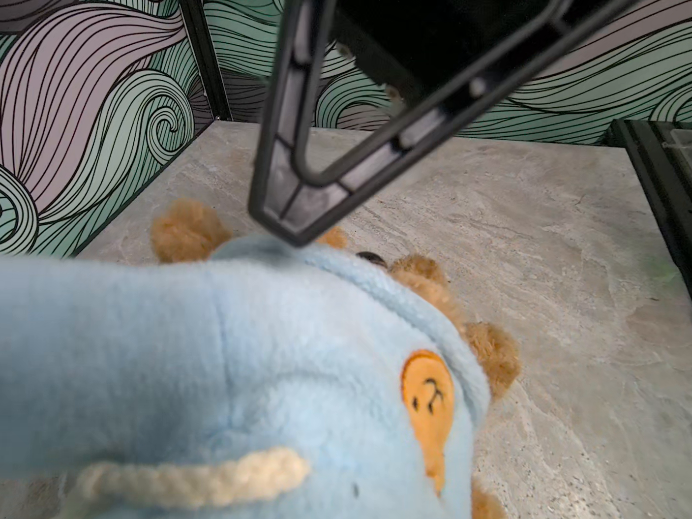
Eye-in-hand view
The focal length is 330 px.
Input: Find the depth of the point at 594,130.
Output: about 23.9 in
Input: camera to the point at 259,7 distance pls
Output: about 23.3 in
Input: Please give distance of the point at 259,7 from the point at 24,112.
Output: about 16.4 in
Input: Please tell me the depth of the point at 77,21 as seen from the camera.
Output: about 16.9 in
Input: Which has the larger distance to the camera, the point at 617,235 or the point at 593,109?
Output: the point at 593,109
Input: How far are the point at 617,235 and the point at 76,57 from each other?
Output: about 29.2 in
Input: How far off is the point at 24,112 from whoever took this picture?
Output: about 15.1 in
